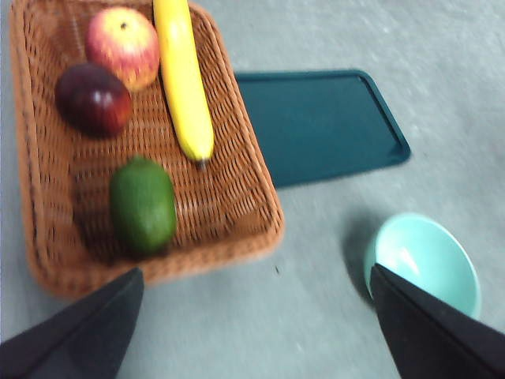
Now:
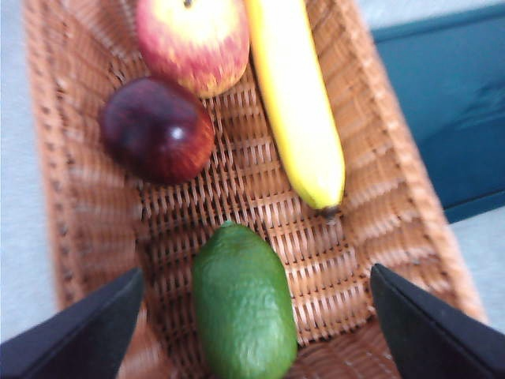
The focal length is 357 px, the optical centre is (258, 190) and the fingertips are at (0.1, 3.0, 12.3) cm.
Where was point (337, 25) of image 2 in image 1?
[214, 57]
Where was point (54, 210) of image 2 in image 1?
[24, 129]
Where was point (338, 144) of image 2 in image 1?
[210, 124]
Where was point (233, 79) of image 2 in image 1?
[147, 79]
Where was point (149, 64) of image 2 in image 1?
[92, 59]
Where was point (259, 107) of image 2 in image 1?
[163, 103]
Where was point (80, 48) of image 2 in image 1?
[43, 45]
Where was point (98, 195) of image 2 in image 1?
[49, 132]
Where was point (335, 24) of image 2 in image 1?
[214, 56]
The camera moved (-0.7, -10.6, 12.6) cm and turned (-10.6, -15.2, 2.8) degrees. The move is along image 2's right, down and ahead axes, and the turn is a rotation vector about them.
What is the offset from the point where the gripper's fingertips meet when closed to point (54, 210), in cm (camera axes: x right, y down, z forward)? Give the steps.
Match in image 1: (24, 129)
Lens distortion: small
Corrected for the turn = (24, 129) rotated by (10.6, 15.2, -2.8) degrees = (131, 79)
Shift in y = 79 − 210 = -131 px
Pixels from centre = 79 − 190 = -111 px
Depth = (focal length × move down − pixels from centre × move ahead) ÷ shift = (357 × (-10.6) − (-111) × 12.6) ÷ (-131) = (-3784.2 − (-1398.6)) ÷ (-131) = -2385.6 ÷ (-131) = 18.2 cm
Right of the camera = (x − centre x) × depth ÷ focal length = (54 − 258) × 18.2 ÷ 357 = -10.4 cm
Down from the camera = (y − centre y) × depth ÷ focal length = (210 − 190) × 18.2 ÷ 357 = 1.0 cm
From the fingertips = (right, down, depth) − fingertips = (-10.4, 1.0, 18.2) − (0.1, 3.0, 12.3) = (-10.5, -2.0, 5.9) cm
Between the fingers? no
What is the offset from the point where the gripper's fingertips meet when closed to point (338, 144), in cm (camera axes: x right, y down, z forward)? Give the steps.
Match in image 1: (210, 124)
Lens distortion: small
Corrected for the turn = (210, 124) rotated by (10.6, 15.2, -2.8) degrees = (300, 52)
Shift in y = 52 − 144 = -92 px
Pixels from centre = 52 − 190 = -138 px
Depth = (focal length × move down − pixels from centre × move ahead) ÷ shift = (357 × (-10.6) − (-138) × 12.6) ÷ (-92) = (-3784.2 − (-1738.8)) ÷ (-92) = -2045.4 ÷ (-92) = 22.2 cm
Right of the camera = (x − centre x) × depth ÷ focal length = (338 − 258) × 22.2 ÷ 357 = 5.0 cm
Down from the camera = (y − centre y) × depth ÷ focal length = (144 − 190) × 22.2 ÷ 357 = -2.9 cm
From the fingertips = (right, down, depth) − fingertips = (5.0, -2.9, 22.2) − (0.1, 3.0, 12.3) = (4.9, -5.9, 9.9) cm
Between the fingers? no
